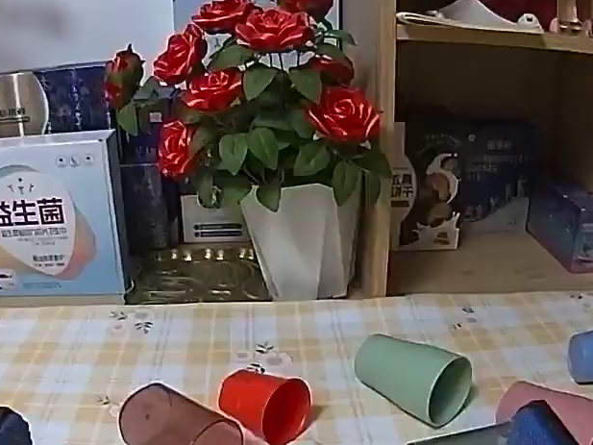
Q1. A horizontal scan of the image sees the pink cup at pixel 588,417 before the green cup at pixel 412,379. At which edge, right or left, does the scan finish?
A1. left

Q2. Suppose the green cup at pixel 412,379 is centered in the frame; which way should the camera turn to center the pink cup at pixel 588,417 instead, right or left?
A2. right

